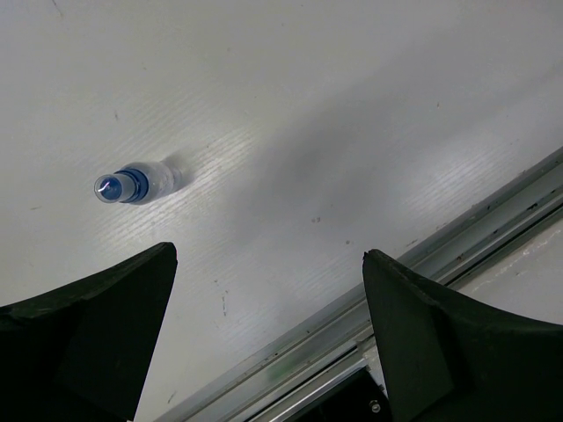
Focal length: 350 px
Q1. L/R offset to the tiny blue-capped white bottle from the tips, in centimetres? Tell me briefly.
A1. That's 8.8 centimetres to the left.

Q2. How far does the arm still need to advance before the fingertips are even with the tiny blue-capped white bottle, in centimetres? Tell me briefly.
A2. The tiny blue-capped white bottle: 7.6 centimetres.

